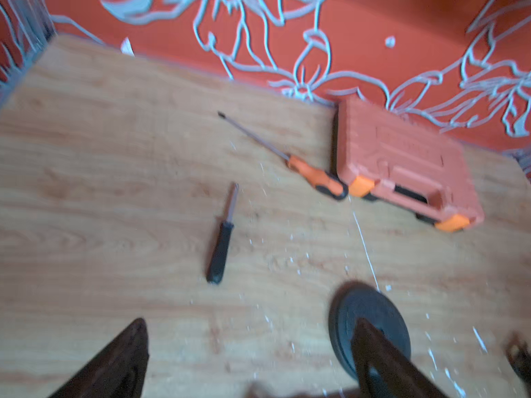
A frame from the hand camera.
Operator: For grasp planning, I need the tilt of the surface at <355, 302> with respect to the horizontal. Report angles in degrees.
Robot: roughly 8°
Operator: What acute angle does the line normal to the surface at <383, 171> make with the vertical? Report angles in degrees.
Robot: roughly 4°
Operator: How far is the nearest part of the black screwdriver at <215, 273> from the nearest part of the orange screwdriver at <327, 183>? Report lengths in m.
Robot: roughly 0.088 metres
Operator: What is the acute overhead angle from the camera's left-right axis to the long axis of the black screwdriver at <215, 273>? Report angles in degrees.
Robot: roughly 82°
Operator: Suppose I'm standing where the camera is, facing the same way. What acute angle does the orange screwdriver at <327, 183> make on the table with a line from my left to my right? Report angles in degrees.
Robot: roughly 33°
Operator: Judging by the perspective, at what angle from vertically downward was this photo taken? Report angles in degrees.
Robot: roughly 34°
